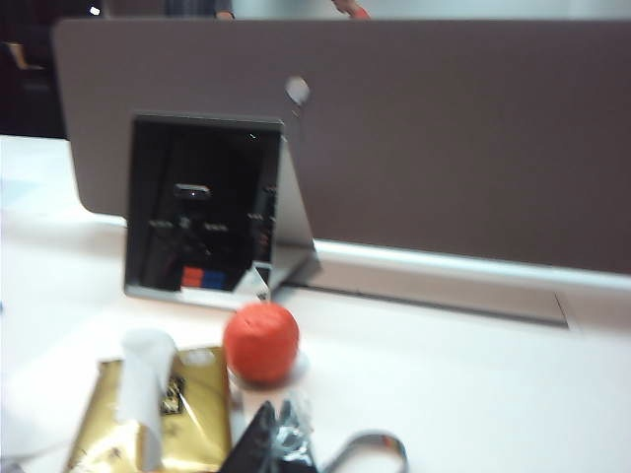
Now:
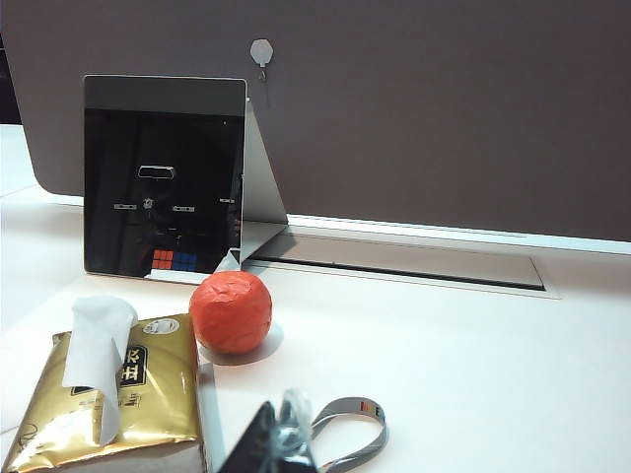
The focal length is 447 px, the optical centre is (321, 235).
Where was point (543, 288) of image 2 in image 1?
[567, 325]
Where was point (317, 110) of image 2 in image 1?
[347, 143]
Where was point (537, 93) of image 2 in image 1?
[564, 131]
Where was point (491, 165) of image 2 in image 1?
[516, 199]
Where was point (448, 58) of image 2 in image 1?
[475, 96]
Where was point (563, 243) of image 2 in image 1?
[588, 278]
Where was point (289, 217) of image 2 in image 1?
[316, 242]
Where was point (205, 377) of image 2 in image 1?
[235, 405]
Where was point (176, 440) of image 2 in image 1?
[211, 470]
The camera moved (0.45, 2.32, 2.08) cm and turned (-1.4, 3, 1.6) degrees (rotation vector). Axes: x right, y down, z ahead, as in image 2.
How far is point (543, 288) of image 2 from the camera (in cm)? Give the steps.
Same point in image 1: (567, 325)
Lens distortion: small
Corrected for the turn = (567, 325) rotated by (1.4, -3, -1.6) degrees = (539, 305)
Parallax in y = 305 - 288 = 17 px
Pixels from centre = 305 - 235 = 70 px
Depth = (focal length * move down - pixels from centre * move ahead) / parallax = (447 * 2.32 - 70 * 2.08) / 17 = (1037.04 - 145.6) / 17 = 891.44 / 17 = 52.4 cm
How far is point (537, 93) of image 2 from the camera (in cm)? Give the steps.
Same point in image 1: (564, 131)
Lens distortion: small
Corrected for the turn = (564, 131) rotated by (1.4, -3, -1.6) degrees = (533, 116)
Parallax in y = 116 - 93 = 23 px
Pixels from centre = 116 - 235 = -119 px
Depth = (focal length * move down - pixels from centre * move ahead) / parallax = (447 * 2.32 - (-119) * 2.08) / 23 = (1037.04 - (-247.52)) / 23 = 1284.56 / 23 = 55.9 cm
